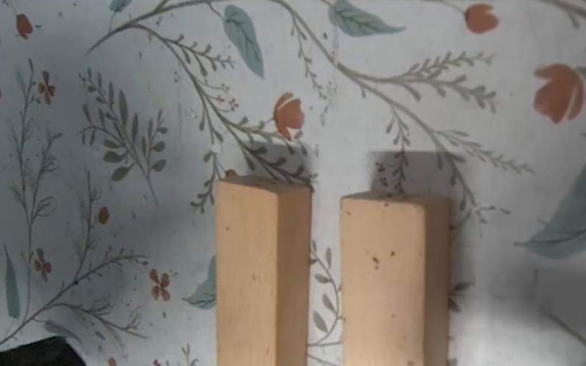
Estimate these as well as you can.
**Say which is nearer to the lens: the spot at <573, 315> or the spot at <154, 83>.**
the spot at <573, 315>

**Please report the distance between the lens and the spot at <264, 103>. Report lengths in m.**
0.157 meters

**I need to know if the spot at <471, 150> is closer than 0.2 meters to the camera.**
yes

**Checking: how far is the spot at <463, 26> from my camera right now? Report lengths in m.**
0.113 meters

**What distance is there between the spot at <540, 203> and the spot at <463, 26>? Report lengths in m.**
0.043 meters

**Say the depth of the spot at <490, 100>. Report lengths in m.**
0.110 meters

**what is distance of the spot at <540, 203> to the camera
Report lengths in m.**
0.104 meters

